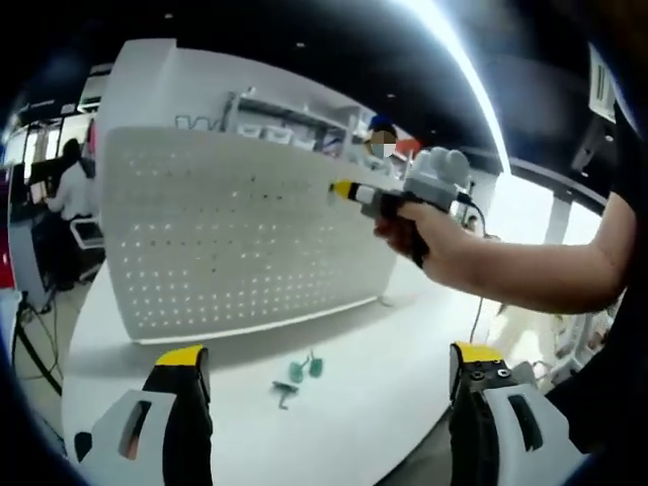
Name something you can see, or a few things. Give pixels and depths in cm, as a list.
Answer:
- white perforated mounting plate (242, 238): 33.4 cm
- white table (375, 375): 37.0 cm

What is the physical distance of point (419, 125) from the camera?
3.520 m

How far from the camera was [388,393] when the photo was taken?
0.327 metres

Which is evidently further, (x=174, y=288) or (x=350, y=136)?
(x=350, y=136)

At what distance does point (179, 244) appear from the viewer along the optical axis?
272 millimetres

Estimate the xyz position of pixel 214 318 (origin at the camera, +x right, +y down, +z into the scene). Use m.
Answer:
(-0.214, 0.134, 0.353)

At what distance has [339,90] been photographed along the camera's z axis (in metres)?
2.815

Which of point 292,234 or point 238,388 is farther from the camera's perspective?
point 292,234

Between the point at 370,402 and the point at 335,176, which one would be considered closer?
the point at 370,402

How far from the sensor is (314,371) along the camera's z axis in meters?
0.356

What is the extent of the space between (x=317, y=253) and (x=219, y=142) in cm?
28.6

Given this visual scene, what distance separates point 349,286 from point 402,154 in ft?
13.235

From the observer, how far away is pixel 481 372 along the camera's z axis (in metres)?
0.065

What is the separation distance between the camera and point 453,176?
0.208 metres

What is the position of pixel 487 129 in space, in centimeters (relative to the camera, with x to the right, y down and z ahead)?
(297.8, -219.3, 270.6)

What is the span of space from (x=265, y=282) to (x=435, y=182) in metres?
0.332

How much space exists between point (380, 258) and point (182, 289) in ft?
1.626

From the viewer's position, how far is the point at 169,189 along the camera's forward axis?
0.767 feet
